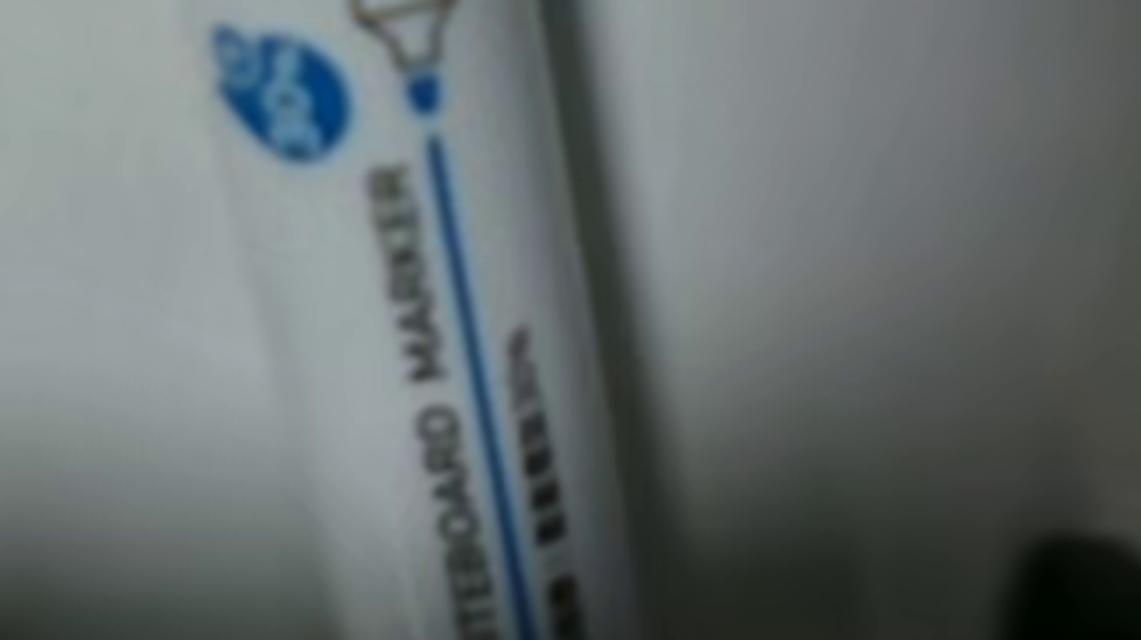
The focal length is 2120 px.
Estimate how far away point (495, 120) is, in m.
0.091
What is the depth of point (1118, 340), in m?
0.111
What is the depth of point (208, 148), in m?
0.106
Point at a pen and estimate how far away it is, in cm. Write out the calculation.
Pixel: (439, 299)
Edge pixels: (263, 304), (579, 240)
Size in the image = sqrt((579 - 263)^2 + (304 - 240)^2) = 322 px
Physical size ≈ 1.5 cm
Distance = focal length * physical size / size in the image = 2120 * 1.5 / 322 = 9.9 cm
